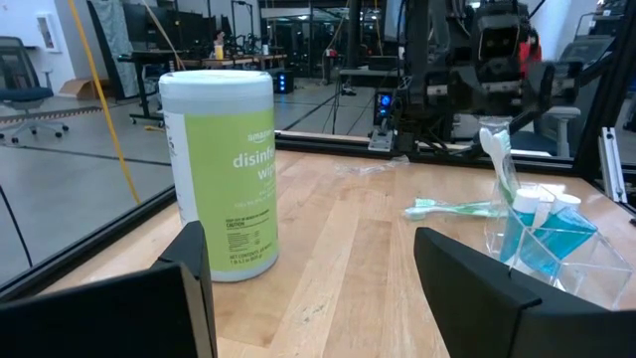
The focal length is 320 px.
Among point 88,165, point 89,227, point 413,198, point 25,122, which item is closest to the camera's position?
point 413,198

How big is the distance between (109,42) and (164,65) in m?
1.57

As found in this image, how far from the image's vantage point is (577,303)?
6.1 cm

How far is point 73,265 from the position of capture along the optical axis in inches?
14.33

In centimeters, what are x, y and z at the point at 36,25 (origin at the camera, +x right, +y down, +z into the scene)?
(-430.9, -238.2, 483.9)

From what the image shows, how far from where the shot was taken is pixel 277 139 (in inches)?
31.69

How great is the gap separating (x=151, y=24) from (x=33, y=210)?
2.60 meters

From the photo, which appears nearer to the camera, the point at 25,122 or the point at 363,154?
the point at 363,154

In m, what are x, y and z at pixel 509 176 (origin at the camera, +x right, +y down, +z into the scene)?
(0.203, -0.007, 0.344)

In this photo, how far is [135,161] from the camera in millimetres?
3077

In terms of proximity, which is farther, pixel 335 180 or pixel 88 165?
pixel 88 165

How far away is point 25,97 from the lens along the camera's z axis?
11.515 ft

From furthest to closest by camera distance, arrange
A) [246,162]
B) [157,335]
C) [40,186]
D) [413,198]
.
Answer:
[40,186]
[413,198]
[246,162]
[157,335]

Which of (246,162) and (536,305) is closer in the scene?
(536,305)

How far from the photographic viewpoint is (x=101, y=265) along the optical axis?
1.216 feet

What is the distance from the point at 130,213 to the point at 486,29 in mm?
525

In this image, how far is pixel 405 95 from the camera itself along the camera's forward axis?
2.208 ft

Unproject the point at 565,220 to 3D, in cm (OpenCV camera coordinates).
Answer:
(24.7, 3.8, 32.1)

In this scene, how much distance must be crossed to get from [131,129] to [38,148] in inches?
38.92

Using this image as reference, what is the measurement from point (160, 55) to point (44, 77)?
8.840ft

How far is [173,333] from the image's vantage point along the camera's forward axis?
0.06 metres

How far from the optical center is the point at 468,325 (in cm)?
7.7

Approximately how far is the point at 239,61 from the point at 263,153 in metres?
4.83
